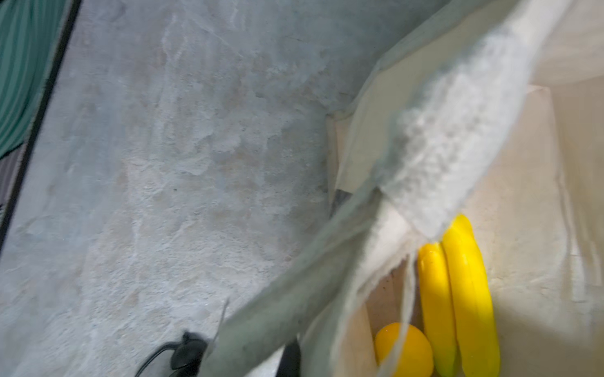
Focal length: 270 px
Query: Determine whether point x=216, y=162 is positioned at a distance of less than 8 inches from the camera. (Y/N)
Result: N.
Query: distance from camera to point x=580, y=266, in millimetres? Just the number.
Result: 259
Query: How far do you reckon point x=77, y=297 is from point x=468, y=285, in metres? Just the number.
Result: 0.408
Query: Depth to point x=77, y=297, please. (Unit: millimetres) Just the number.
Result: 287
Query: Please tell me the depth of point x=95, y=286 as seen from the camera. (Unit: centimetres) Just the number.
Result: 29.1
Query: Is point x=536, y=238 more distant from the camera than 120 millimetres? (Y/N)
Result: Y.
